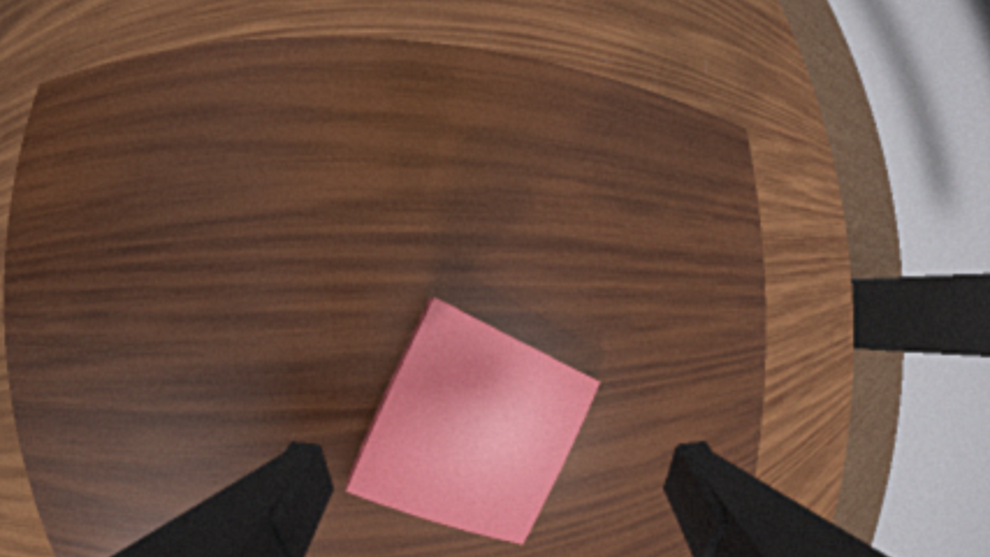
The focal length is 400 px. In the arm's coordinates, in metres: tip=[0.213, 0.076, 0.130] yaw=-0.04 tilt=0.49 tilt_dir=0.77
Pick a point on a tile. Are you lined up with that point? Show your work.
Tile: at (471, 428)
Where the gripper would land: (446, 420)
Offset right in the image ≈ 0.008 m
Offset up in the image ≈ -0.004 m
Image right, in the arm's axes = (cos(yaw), sin(yaw)) = (cos(-0.04), sin(-0.04)) = (0.999, -0.040)
Image up, in the arm's axes = (-sin(yaw), cos(yaw)) = (0.040, 0.999)
Move = offset right · image right + offset up · image up = 0.008 · (0.999, -0.040) + (-0.004) · (0.040, 0.999) = (0.008, -0.004) m
Target = tip + move = (0.213, 0.076) + (0.008, -0.004) = (0.221, 0.072) m
Distance to move = √(0.008² + (-0.004)²) = 0.009 m
Lined up (within 0.02 m)? 0.009 < 0.02, so yes
